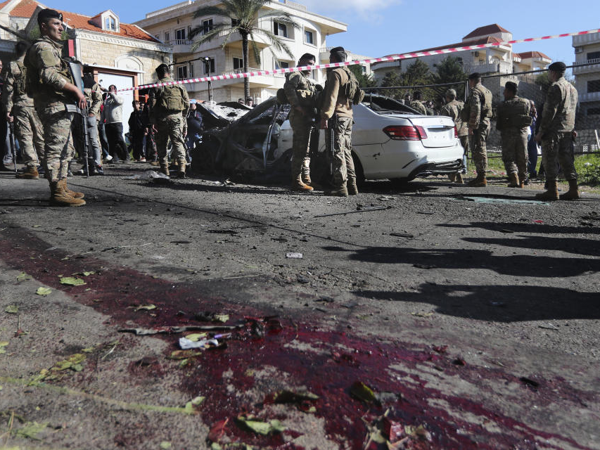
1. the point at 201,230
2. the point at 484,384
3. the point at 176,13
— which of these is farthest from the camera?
the point at 176,13

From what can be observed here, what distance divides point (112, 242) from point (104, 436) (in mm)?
2924

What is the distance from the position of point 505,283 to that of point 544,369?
1343 millimetres

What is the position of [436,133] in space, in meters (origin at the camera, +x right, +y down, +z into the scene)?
(2.14, -1.44, 7.86)

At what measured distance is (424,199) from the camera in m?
7.39

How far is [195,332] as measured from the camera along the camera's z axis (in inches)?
95.1

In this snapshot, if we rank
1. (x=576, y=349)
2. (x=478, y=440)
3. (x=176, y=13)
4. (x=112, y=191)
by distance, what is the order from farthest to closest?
(x=176, y=13), (x=112, y=191), (x=576, y=349), (x=478, y=440)

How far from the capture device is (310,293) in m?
3.10

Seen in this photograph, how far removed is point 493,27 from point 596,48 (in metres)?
22.0

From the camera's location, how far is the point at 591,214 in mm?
6172

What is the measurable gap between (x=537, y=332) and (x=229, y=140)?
7.54m

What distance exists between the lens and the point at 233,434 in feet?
5.41

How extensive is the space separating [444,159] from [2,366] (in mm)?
7016

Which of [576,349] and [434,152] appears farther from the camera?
[434,152]

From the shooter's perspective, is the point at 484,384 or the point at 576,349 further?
the point at 576,349

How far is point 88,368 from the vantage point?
2.07 m

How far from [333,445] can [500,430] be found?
60 cm

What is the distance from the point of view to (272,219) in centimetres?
566

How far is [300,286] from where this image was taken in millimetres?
3233

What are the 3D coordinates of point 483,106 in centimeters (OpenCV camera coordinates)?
(347, -224, 947)

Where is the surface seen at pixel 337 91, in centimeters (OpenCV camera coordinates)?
(55, -193, 725)

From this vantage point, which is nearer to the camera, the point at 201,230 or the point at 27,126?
the point at 201,230

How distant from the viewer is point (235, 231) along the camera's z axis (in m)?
4.94
